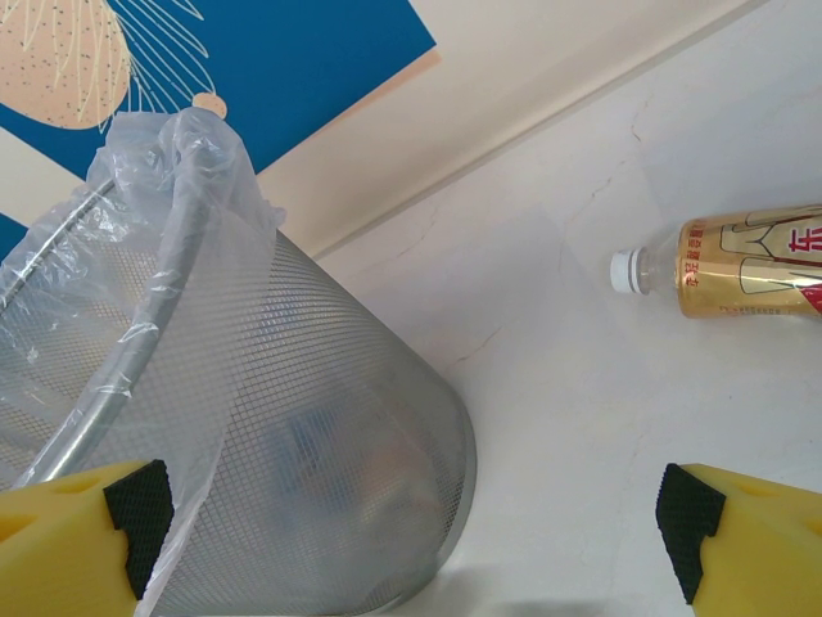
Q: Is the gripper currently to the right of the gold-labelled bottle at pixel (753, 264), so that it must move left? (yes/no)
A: No
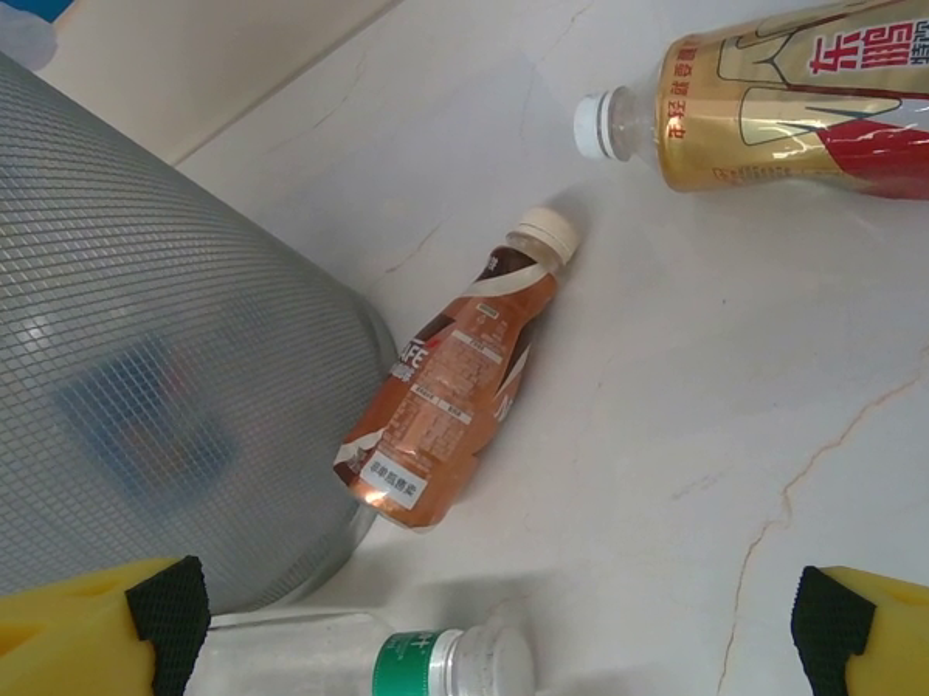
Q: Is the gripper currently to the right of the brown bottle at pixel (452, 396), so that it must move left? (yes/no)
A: Yes
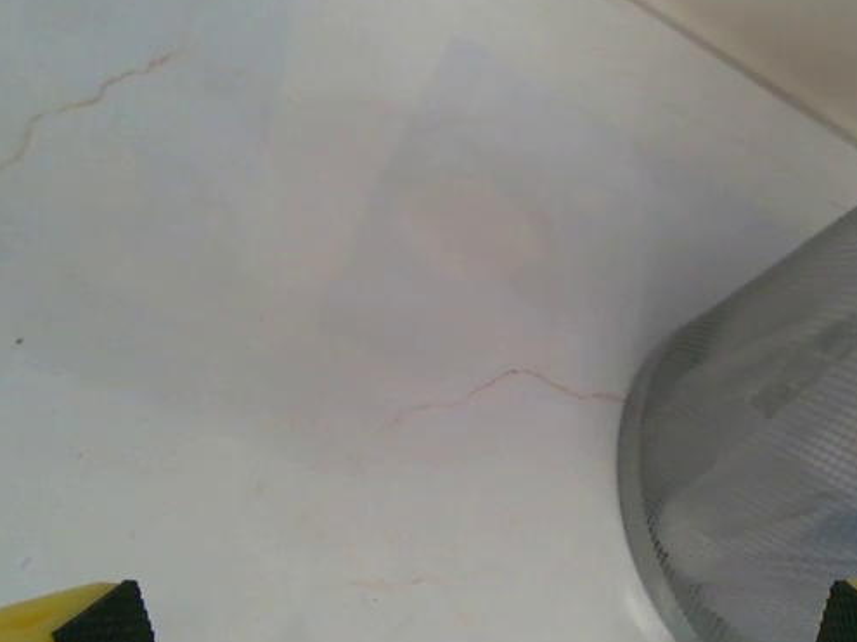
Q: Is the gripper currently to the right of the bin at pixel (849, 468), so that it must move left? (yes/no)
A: No
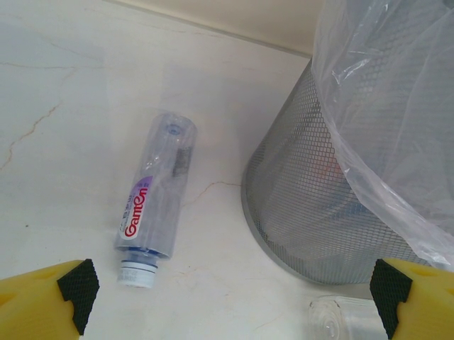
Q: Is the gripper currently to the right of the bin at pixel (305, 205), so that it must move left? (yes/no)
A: No
